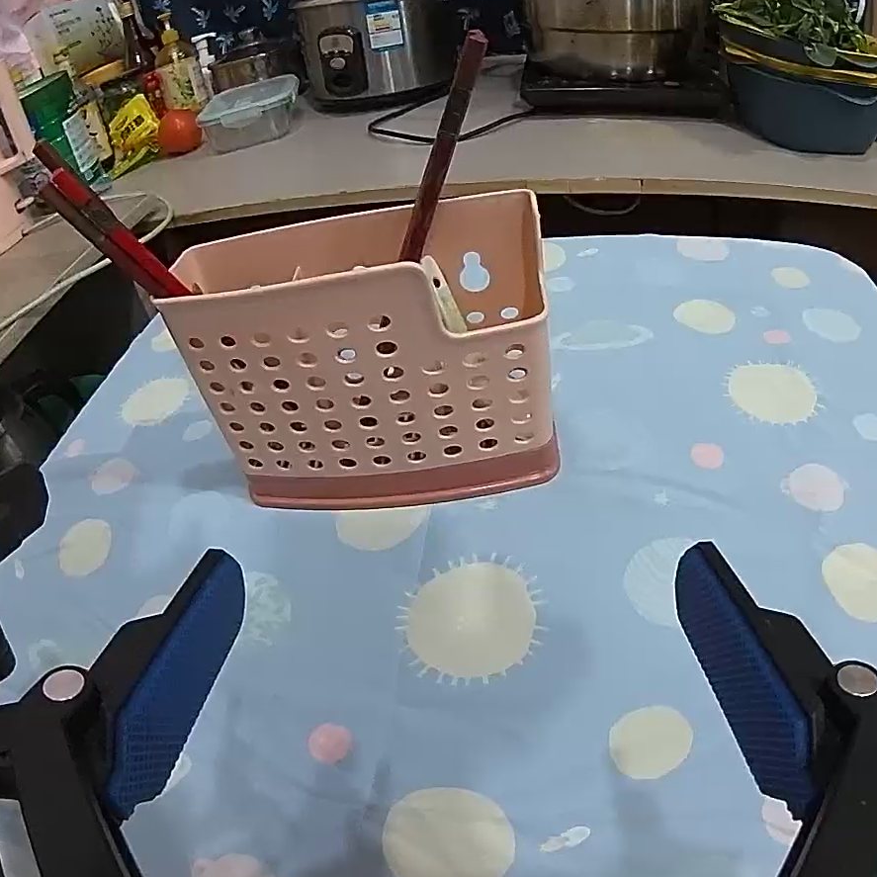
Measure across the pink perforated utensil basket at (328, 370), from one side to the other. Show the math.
True size ≈ 16.0 cm
Edge pixels: (341, 216), (382, 507)
Apparent size = sqrt((382 - 341)^2 + (507 - 216)^2) = 294 px
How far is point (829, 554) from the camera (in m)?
0.27
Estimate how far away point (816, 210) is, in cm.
62.2
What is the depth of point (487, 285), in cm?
32.3
